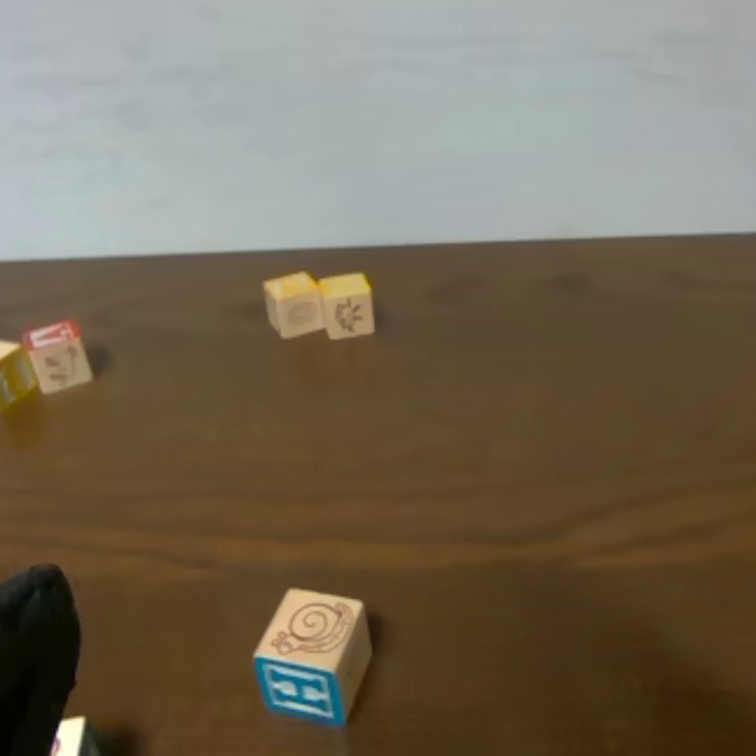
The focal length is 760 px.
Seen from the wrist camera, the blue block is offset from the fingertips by 4.7 cm left.
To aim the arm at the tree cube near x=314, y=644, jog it 4.2 cm left and 12.6 cm down.
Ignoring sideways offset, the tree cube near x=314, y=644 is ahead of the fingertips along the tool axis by 12.0 cm.
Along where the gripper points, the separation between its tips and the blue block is 11.4 cm.
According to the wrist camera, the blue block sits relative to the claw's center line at 14.0 cm down.
